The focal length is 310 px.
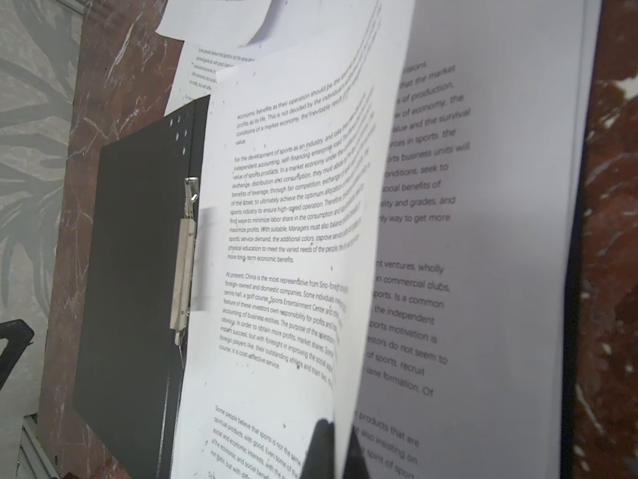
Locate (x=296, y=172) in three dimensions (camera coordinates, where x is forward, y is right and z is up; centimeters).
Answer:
(18.1, -1.2, 3.5)

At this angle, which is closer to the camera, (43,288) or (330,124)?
(330,124)

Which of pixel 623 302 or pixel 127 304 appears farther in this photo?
pixel 127 304

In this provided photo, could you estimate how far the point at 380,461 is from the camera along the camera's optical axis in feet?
0.418

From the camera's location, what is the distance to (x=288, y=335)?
0.170 meters

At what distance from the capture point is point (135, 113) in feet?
1.216

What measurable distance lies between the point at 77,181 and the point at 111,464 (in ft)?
1.258

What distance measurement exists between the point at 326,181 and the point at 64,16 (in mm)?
772

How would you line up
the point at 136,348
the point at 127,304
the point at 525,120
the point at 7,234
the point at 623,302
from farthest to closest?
the point at 7,234 → the point at 127,304 → the point at 136,348 → the point at 525,120 → the point at 623,302

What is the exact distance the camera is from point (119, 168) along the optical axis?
37.5 centimetres

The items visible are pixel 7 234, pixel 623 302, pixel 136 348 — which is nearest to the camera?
pixel 623 302

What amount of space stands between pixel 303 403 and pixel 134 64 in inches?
16.40

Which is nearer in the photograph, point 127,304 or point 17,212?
point 127,304

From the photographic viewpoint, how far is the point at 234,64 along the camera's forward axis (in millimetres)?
243

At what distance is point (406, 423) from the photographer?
12.2 cm

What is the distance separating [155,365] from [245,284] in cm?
13.6

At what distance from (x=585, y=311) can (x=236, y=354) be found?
17.4 cm

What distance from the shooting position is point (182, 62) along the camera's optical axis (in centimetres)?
30.1

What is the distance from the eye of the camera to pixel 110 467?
1.013 ft

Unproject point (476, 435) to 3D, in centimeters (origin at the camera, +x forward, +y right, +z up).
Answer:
(10.6, 5.6, -6.5)

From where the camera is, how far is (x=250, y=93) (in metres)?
0.216

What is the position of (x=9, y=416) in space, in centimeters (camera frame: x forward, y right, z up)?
(55.2, -53.7, -28.9)

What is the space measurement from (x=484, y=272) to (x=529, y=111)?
5.5 cm
